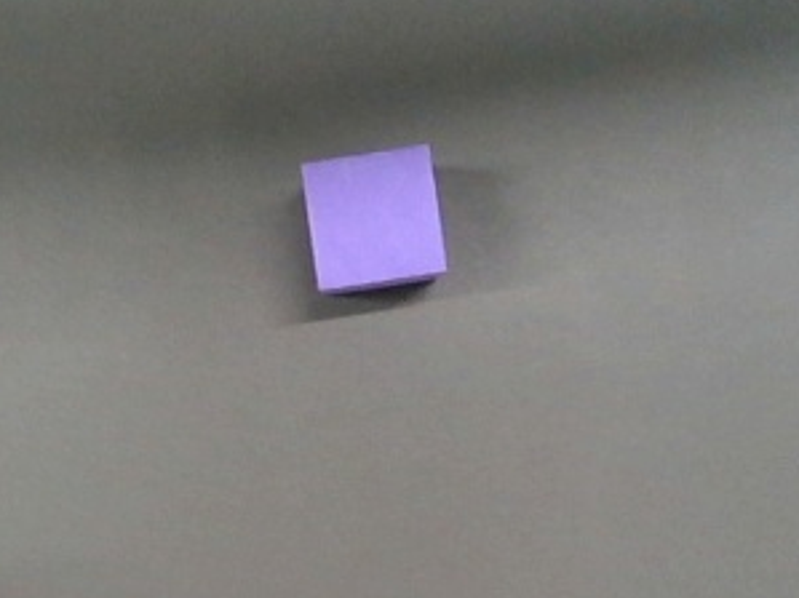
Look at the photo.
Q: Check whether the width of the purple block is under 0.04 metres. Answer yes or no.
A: no
